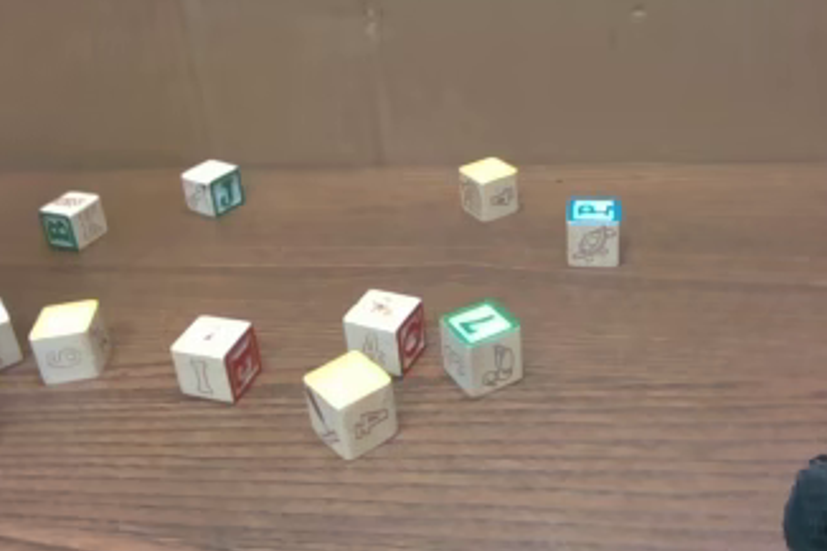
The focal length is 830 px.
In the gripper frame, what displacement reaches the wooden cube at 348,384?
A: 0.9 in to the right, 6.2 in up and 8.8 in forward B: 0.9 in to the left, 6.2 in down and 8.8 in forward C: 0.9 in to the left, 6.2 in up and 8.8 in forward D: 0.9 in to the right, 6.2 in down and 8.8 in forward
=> B
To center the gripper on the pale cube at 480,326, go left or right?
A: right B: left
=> A
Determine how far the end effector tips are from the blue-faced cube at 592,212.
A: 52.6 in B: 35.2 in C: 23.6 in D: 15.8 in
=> D
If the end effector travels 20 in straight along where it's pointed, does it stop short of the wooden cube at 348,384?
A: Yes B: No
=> B
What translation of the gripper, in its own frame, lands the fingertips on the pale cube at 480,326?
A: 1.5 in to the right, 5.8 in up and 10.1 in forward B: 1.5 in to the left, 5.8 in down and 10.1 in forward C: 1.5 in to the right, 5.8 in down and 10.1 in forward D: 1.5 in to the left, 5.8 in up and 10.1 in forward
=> C
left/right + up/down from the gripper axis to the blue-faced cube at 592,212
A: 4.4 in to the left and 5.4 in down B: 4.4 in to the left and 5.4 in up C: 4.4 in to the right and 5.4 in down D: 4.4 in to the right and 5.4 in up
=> C
